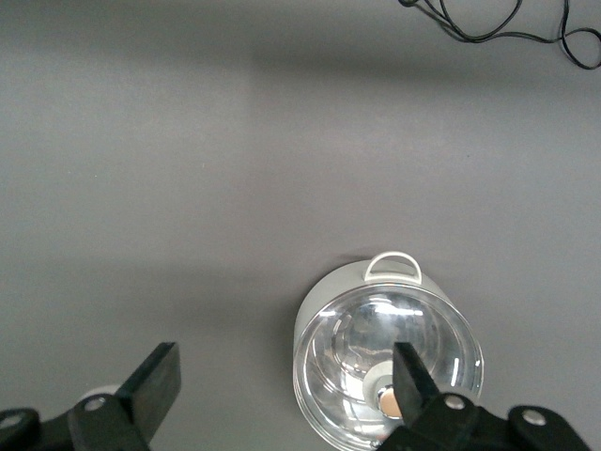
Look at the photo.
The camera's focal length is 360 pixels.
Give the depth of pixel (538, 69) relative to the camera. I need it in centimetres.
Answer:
Close to 53.1 cm.
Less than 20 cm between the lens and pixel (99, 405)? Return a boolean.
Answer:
true
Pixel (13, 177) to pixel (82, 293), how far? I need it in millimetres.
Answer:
Straight line: 210 mm.
